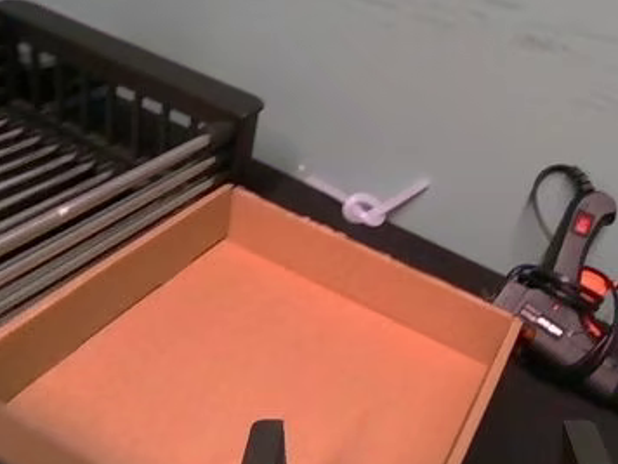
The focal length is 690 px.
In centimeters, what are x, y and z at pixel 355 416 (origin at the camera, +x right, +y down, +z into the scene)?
(2.4, 9.4, 34.7)

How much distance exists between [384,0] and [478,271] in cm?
19.3

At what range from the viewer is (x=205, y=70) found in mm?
549

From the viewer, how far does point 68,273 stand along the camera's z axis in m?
0.343

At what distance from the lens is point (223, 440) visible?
32.4 cm

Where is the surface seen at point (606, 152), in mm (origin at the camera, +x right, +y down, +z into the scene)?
(181, -49, 398)

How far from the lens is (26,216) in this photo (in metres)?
0.428

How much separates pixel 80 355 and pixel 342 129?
241mm

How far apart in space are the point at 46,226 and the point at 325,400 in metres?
0.156

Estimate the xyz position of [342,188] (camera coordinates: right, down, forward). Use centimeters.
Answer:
(2.7, -3.3, 52.0)

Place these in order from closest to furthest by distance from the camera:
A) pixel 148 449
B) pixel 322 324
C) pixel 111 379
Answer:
pixel 148 449 → pixel 111 379 → pixel 322 324

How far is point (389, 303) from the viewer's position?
41.1 centimetres

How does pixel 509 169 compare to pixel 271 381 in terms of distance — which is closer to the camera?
pixel 271 381

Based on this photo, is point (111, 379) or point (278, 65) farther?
point (278, 65)

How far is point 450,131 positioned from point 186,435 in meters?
0.254

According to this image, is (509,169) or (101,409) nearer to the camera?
(101,409)

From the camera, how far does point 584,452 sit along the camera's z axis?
0.519 feet

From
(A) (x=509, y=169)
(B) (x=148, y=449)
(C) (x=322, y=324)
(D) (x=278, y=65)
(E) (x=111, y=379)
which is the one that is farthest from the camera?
(D) (x=278, y=65)

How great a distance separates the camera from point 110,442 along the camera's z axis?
0.315 metres

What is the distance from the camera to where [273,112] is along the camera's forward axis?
528 mm

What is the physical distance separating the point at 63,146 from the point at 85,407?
230 mm

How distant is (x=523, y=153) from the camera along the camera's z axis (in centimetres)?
42.8

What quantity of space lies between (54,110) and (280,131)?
160 millimetres
